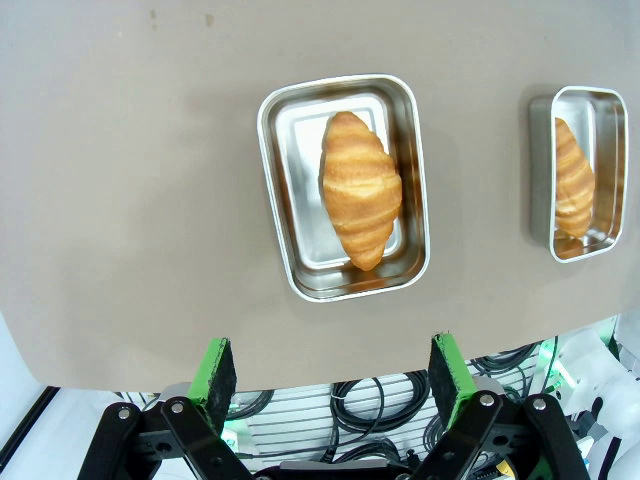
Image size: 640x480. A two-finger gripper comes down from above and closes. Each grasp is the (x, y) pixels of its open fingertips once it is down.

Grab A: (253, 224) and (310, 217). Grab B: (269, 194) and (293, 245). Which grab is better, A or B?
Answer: A

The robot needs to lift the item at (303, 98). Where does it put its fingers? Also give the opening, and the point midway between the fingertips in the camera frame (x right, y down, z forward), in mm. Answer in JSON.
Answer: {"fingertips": [[310, 206], [398, 227]], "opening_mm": 86, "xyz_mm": [33, -26, 332]}

